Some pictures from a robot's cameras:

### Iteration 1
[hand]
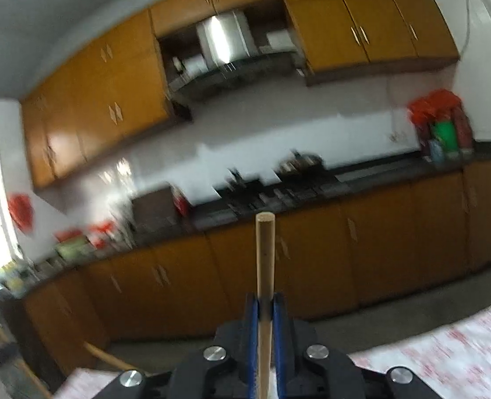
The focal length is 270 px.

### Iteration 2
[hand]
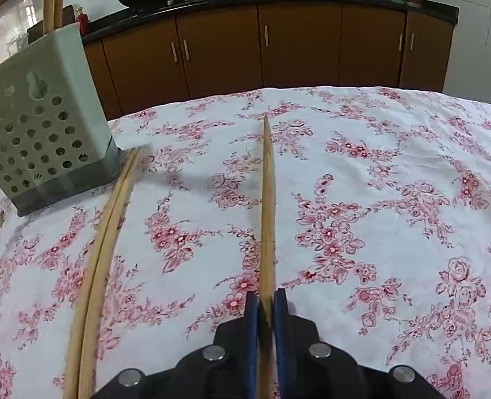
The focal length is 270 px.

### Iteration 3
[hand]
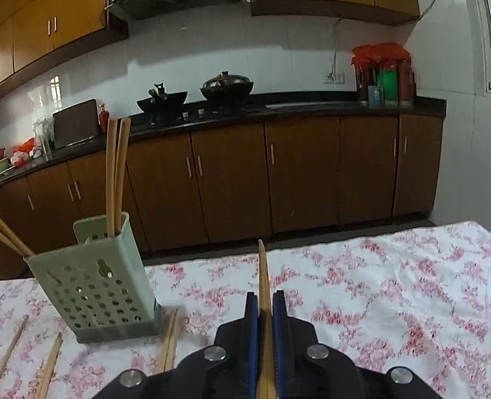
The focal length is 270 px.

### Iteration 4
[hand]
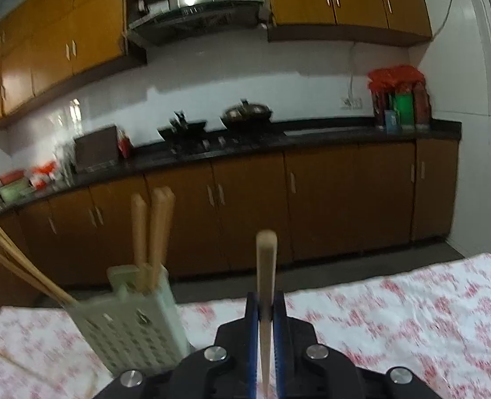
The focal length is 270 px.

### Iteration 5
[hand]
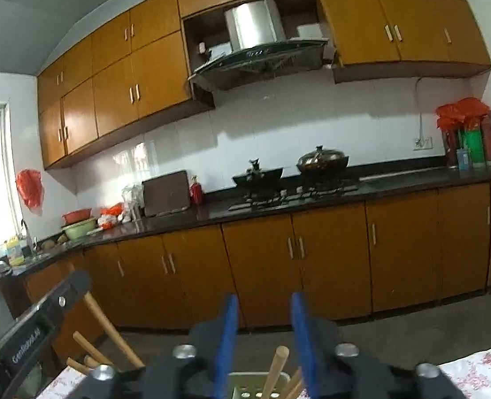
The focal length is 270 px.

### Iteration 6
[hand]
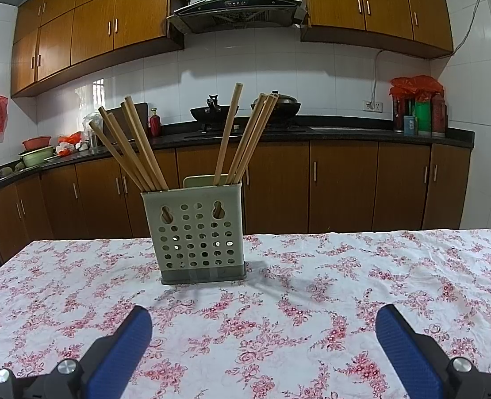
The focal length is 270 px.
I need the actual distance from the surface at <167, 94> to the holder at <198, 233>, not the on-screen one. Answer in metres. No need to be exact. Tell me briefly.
The distance is about 1.9 m.
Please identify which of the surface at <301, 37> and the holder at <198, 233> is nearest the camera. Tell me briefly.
The nearer one is the holder at <198, 233>.
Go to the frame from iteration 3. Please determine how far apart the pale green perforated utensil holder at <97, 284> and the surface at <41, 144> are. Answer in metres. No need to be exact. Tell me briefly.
The distance is about 2.2 m.
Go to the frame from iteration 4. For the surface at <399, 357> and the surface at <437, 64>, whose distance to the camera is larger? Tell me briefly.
The surface at <437, 64> is farther.
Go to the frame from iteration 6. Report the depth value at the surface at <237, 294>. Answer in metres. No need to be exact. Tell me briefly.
That's 0.4 m.
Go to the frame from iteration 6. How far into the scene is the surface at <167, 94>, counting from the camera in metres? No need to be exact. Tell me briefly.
I'd estimate 2.0 m.
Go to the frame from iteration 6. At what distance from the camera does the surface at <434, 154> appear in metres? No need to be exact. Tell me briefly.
Around 1.4 m.
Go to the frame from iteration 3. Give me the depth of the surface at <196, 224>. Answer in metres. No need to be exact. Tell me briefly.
1.6 m or so.
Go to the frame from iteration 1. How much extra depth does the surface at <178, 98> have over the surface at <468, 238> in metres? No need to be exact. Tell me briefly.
Something like 0.5 m.
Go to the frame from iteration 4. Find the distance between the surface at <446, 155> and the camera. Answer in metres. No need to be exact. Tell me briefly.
Approximately 1.4 m.
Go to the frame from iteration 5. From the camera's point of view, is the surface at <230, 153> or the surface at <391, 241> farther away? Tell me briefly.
Looks like the surface at <230, 153>.
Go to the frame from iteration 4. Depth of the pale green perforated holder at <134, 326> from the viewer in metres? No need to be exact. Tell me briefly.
Somewhere near 0.3 m.
